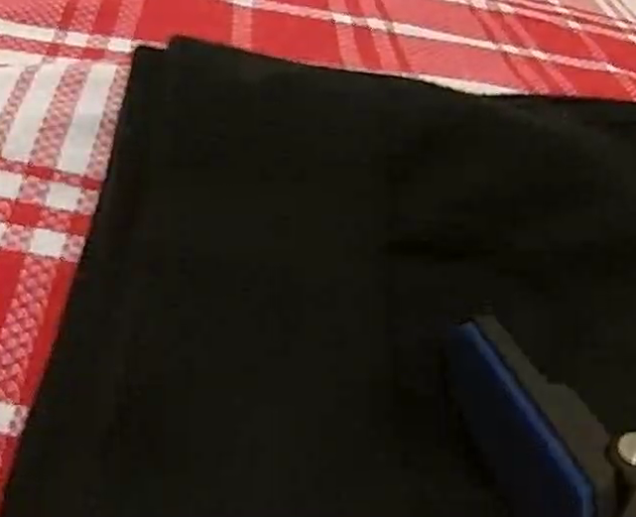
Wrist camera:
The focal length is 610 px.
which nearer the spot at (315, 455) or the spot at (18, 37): spot at (315, 455)
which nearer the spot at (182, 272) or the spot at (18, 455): spot at (18, 455)
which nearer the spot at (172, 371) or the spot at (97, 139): spot at (172, 371)
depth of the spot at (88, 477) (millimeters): 84
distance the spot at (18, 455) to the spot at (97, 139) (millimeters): 78
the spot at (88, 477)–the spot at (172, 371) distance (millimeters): 23
